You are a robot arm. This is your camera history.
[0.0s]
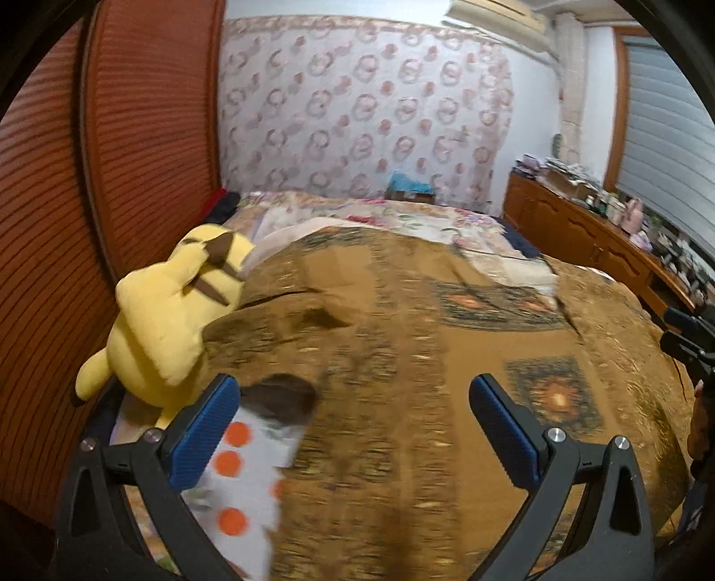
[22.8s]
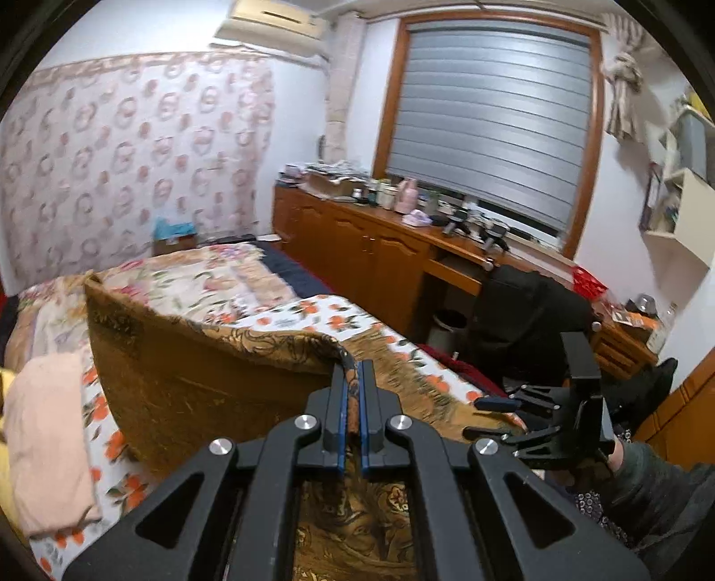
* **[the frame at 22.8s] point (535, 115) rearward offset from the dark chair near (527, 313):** 405 millimeters
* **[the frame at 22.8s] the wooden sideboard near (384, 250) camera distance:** 1521 millimeters
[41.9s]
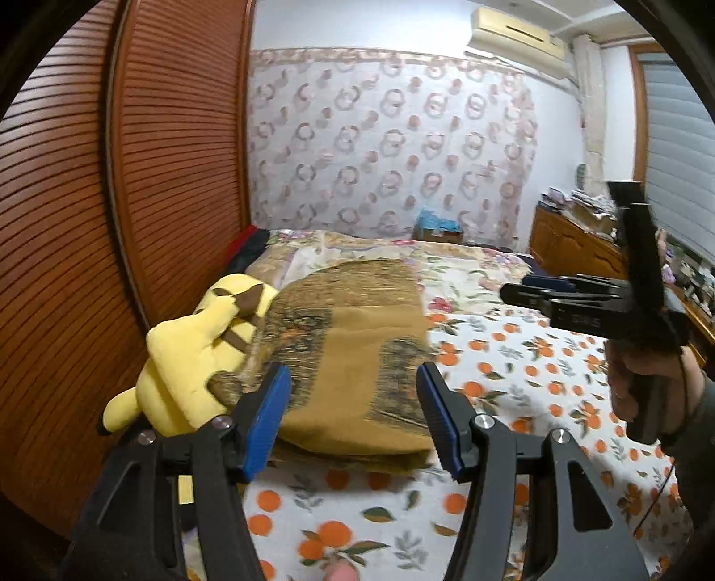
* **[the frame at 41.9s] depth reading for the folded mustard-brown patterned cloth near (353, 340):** 255 millimeters
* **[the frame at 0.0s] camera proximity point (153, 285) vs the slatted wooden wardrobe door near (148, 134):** point (153, 285)
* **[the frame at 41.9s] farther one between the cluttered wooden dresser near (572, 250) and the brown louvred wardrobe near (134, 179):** the cluttered wooden dresser
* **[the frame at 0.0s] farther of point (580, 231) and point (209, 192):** point (580, 231)
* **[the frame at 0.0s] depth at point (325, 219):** 370 millimeters
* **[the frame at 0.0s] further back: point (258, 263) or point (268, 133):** point (268, 133)
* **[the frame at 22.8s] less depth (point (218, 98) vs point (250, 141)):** point (218, 98)
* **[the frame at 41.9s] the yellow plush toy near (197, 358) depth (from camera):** 347 millimeters
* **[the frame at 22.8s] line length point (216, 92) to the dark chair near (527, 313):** 2237 millimeters
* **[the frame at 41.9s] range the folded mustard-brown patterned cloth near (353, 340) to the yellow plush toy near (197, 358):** 251 millimeters
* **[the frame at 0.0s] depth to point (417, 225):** 1169 millimeters
